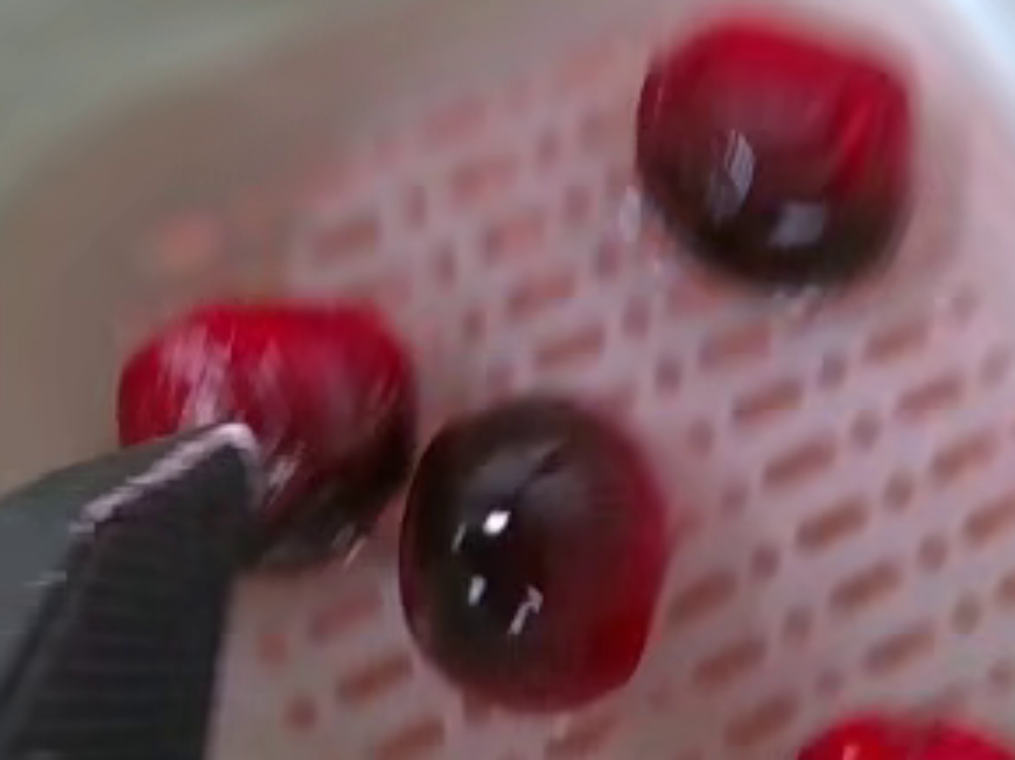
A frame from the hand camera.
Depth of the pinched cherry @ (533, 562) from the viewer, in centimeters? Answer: 13.5cm
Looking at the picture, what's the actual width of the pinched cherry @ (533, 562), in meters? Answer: 0.027m
